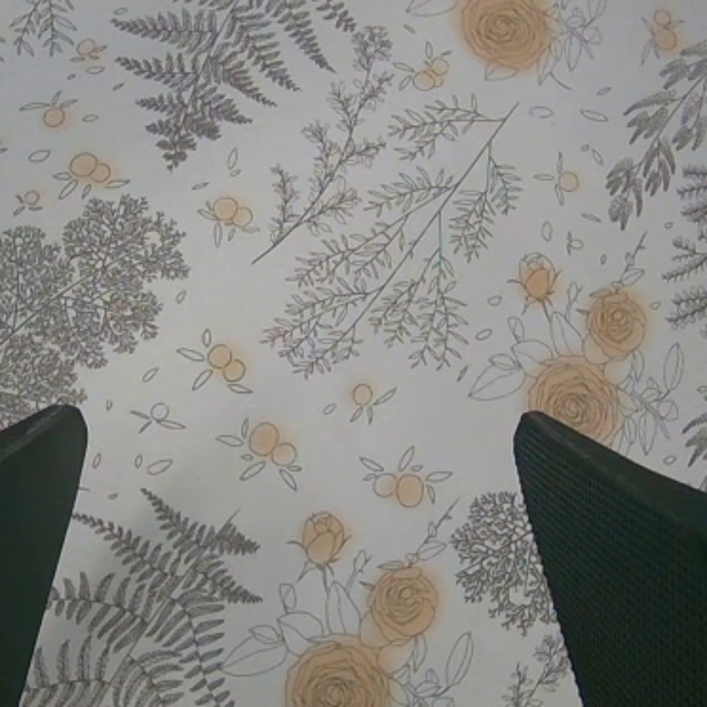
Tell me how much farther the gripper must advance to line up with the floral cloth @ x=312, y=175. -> 16.9 centimeters
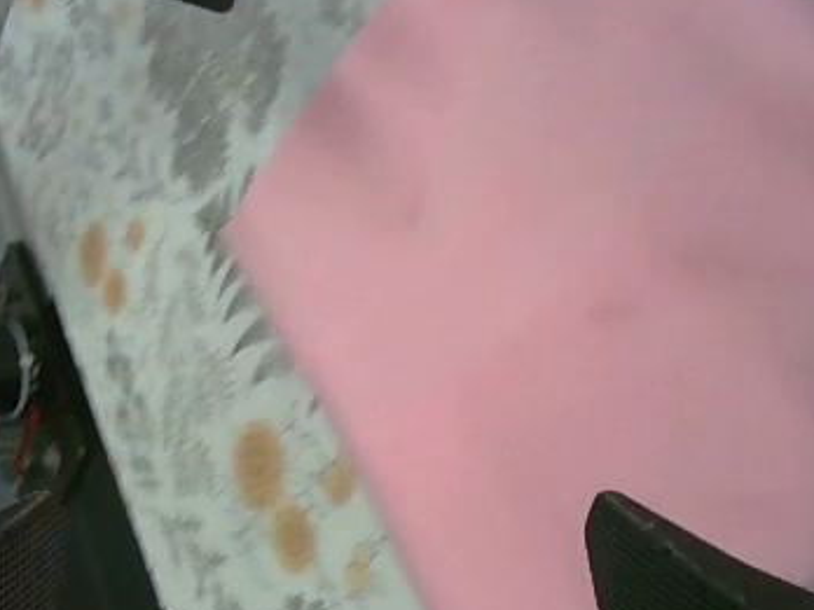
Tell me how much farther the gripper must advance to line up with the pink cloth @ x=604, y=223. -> 13.9 centimeters
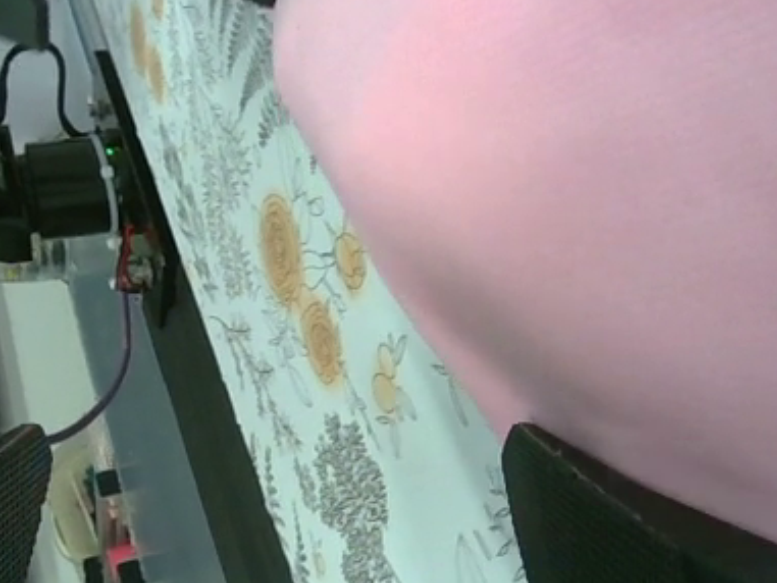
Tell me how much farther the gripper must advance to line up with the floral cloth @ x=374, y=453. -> 4.5 centimeters
